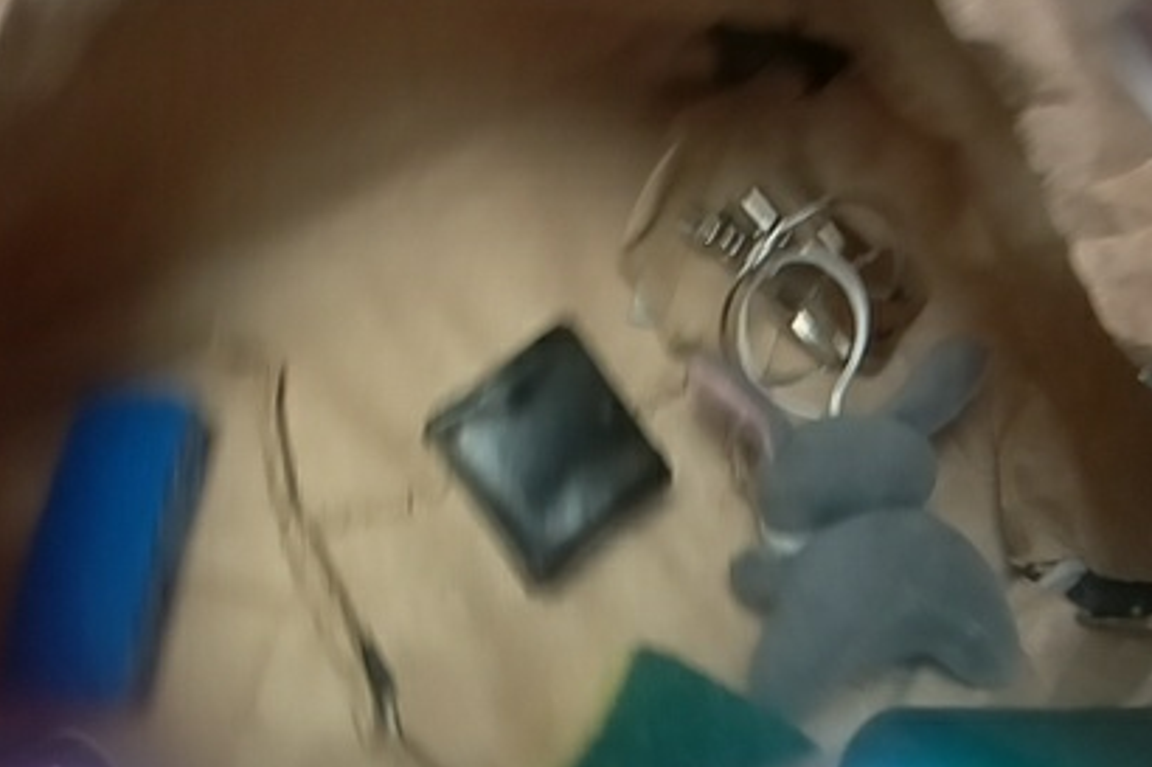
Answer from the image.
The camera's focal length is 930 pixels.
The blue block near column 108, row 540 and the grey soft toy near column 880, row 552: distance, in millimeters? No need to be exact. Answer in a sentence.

The 3D distance between the blue block near column 108, row 540 and the grey soft toy near column 880, row 552 comes to 169 mm.

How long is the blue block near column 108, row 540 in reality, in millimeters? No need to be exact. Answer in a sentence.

Measured end to end, the blue block near column 108, row 540 is approximately 76 mm.

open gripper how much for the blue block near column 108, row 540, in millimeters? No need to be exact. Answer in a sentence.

The blue block near column 108, row 540 has a width of 33 mm.

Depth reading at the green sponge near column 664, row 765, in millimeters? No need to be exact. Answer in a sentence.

The green sponge near column 664, row 765 sits 198 mm from the camera.

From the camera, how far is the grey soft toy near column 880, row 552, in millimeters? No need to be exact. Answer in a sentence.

The picture puts the grey soft toy near column 880, row 552 at a depth of 192 mm.

